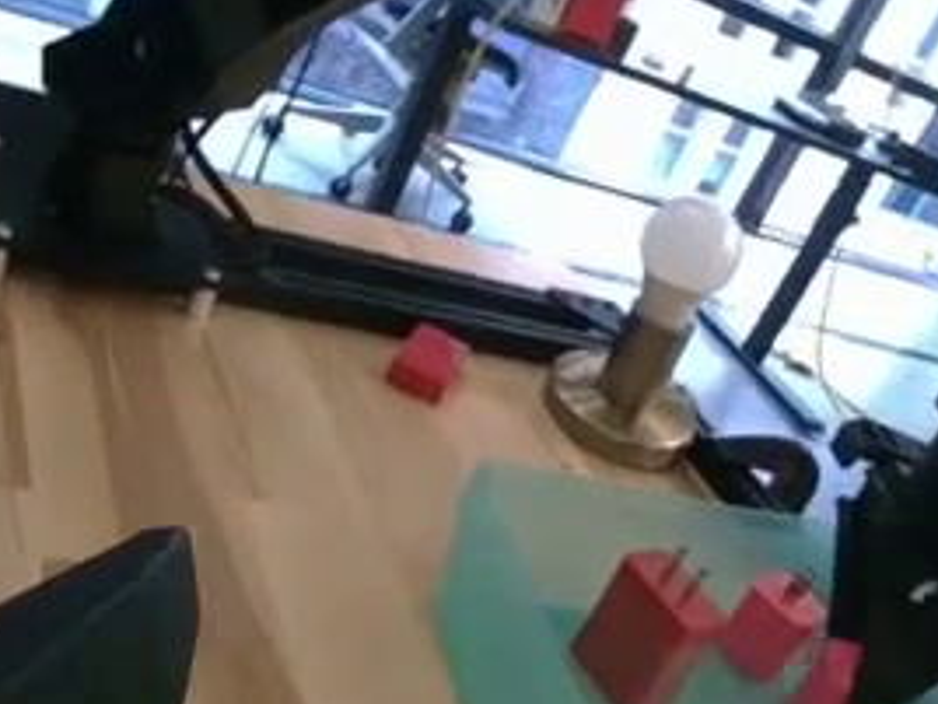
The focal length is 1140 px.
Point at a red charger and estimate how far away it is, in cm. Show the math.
Pixel: (775, 621)
Opposite edges: (735, 669), (807, 579)
Size in the image = √((807 - 735)² + (669 - 579)²) = 115 px
True size ≈ 5.6 cm
Distance = focal length · true size / size in the image = 1140 · 5.6 / 115 = 55.5 cm
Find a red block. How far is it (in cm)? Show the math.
Pixel: (652, 621)
Opposite edges: (606, 695), (688, 569)
Size in the image = √((688 - 606)² + (695 - 569)²) = 150 px
True size ≈ 6.6 cm
Distance = focal length · true size / size in the image = 1140 · 6.6 / 150 = 50.2 cm
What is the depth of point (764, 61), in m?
3.585
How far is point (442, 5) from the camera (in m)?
2.650
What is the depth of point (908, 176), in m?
2.929
